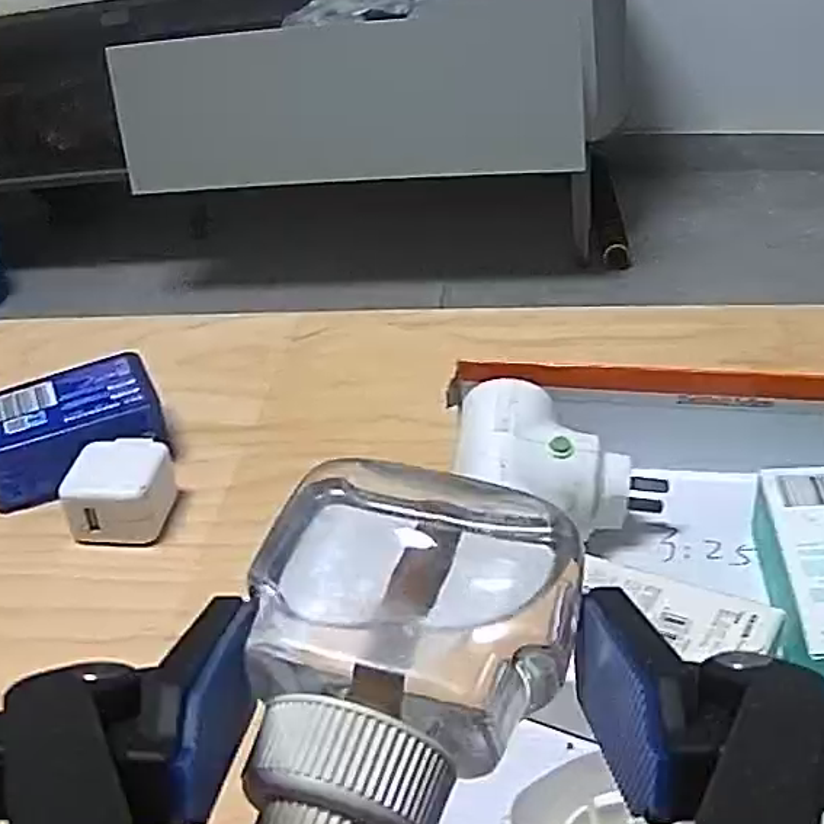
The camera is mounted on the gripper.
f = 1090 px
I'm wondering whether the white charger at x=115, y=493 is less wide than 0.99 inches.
nope

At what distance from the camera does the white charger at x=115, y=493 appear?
approximately 16.9 inches

